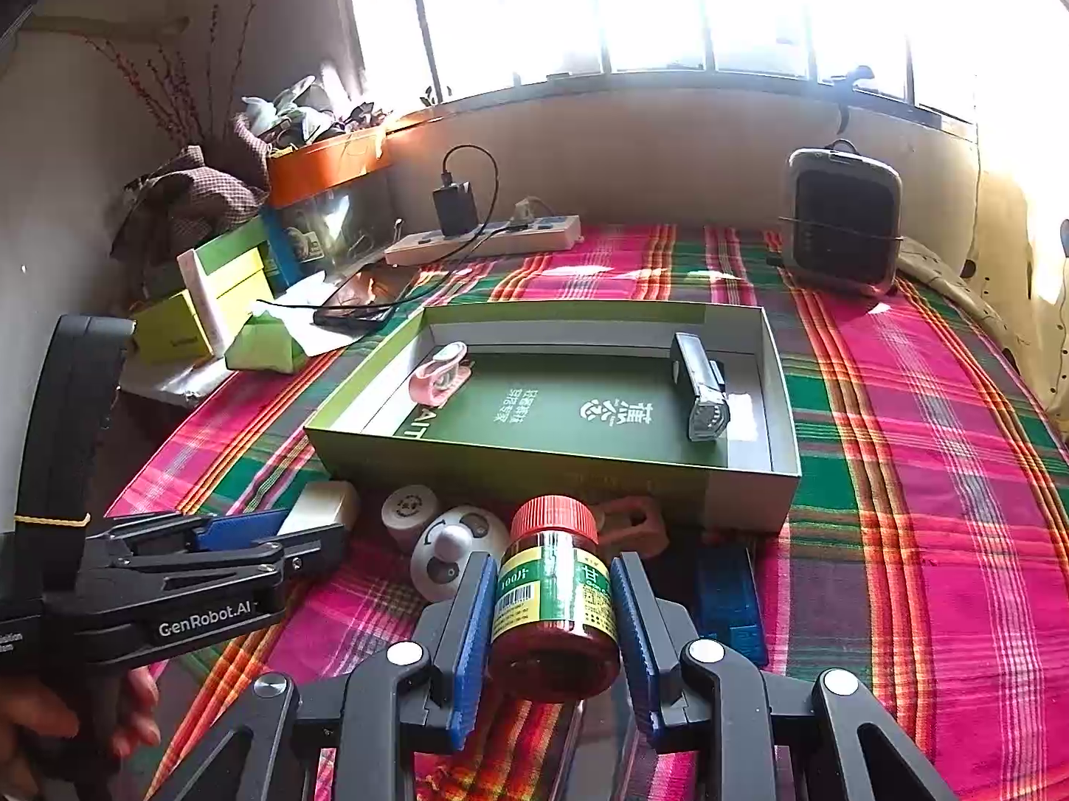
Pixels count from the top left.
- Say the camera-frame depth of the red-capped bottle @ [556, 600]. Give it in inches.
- Approximately 3.9 in
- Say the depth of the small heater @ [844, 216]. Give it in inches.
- Approximately 11.7 in
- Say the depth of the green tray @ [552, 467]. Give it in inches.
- Approximately 7.2 in
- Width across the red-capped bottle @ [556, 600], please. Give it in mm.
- Approximately 28 mm
